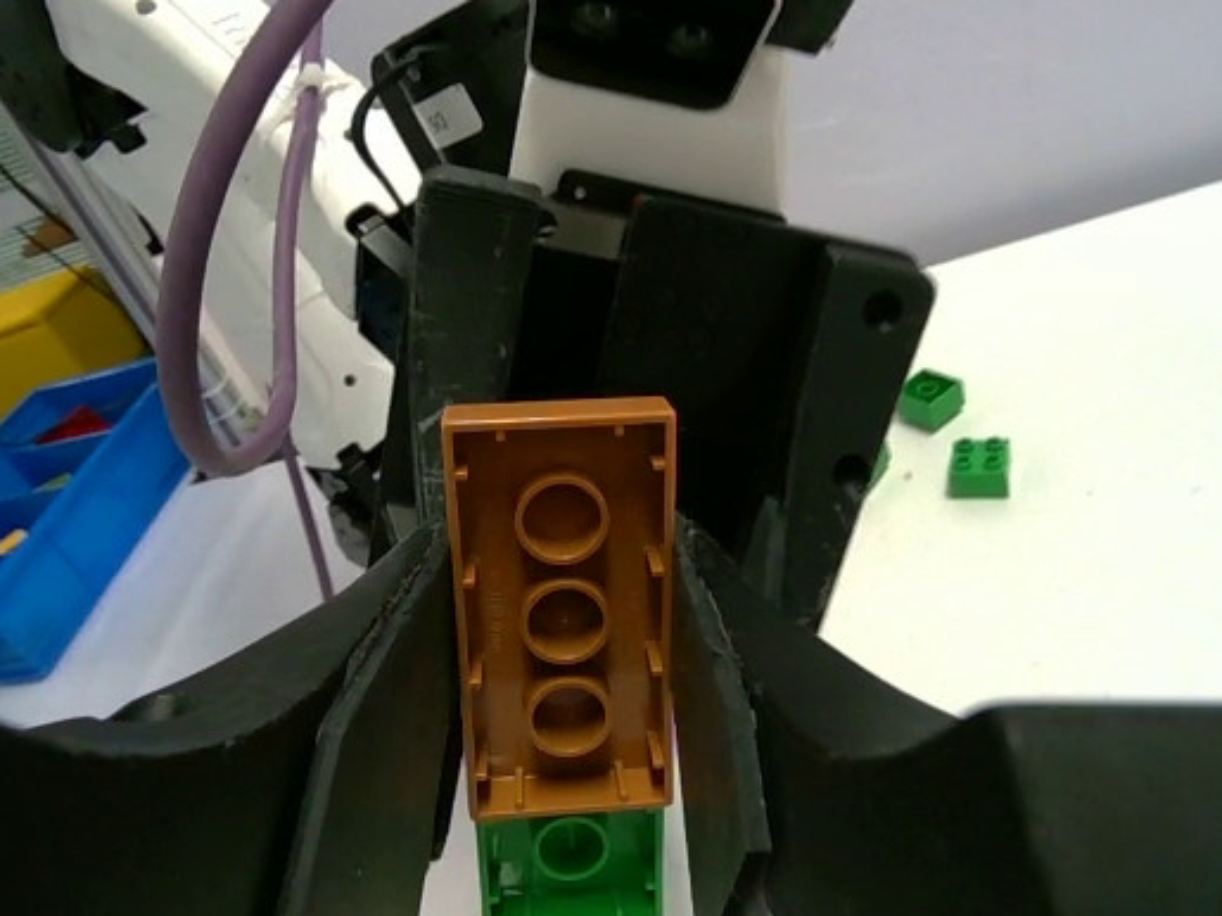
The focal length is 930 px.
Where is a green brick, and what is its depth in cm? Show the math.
Location: (554, 874)
Edges: (483, 879), (660, 866)
Size in pixels = √((660 - 483)² + (879 - 866)²) = 177 px
Physical size ≈ 3.0 cm
Distance = focal length · physical size / size in pixels = 930 · 3.0 / 177 = 15.8 cm
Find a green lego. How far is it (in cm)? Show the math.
Location: (981, 461)
Edges: (950, 467), (1009, 467)
Size in pixels = 1009 - 950 = 59 px
Physical size ≈ 3.2 cm
Distance = focal length · physical size / size in pixels = 930 · 3.2 / 59 = 50.4 cm
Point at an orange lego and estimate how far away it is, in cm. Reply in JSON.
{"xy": [561, 485], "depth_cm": 13.1}
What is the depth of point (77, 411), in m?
0.964
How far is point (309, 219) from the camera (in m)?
0.343
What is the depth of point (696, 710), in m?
0.114
